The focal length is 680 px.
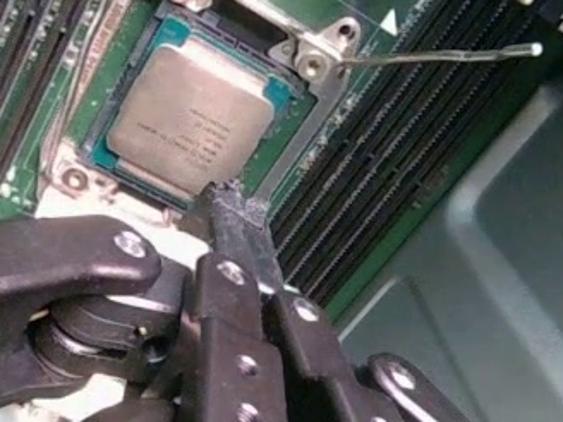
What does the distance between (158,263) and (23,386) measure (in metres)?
0.030

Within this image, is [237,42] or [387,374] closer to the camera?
[387,374]

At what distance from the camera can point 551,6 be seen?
20.3 cm

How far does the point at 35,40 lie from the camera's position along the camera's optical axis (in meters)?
0.202

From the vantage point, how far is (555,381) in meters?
0.176

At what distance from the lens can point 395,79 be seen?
0.736ft

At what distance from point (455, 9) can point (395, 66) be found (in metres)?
0.023

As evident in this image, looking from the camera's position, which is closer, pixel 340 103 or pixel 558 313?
pixel 558 313

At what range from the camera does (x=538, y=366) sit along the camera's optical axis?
0.598ft

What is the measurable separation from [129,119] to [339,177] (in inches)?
2.90

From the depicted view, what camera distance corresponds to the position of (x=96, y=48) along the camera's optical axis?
0.677ft

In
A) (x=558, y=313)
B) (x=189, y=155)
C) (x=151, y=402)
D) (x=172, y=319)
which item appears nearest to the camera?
(x=151, y=402)

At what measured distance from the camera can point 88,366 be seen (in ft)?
0.349

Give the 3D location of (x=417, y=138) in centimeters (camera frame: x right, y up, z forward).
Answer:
(4.3, 2.3, 23.3)

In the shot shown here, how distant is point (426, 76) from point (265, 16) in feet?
0.182

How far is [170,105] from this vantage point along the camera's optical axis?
21.0 centimetres

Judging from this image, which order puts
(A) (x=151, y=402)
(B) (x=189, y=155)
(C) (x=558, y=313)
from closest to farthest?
(A) (x=151, y=402), (C) (x=558, y=313), (B) (x=189, y=155)

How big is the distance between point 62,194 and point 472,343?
135 millimetres

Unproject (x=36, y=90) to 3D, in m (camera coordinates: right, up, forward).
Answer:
(-0.076, 0.038, 0.206)

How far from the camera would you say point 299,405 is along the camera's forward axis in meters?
0.106

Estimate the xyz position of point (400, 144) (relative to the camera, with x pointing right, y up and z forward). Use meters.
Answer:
(0.038, 0.021, 0.234)

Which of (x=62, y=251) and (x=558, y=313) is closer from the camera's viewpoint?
(x=62, y=251)

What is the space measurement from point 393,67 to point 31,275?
0.161 metres
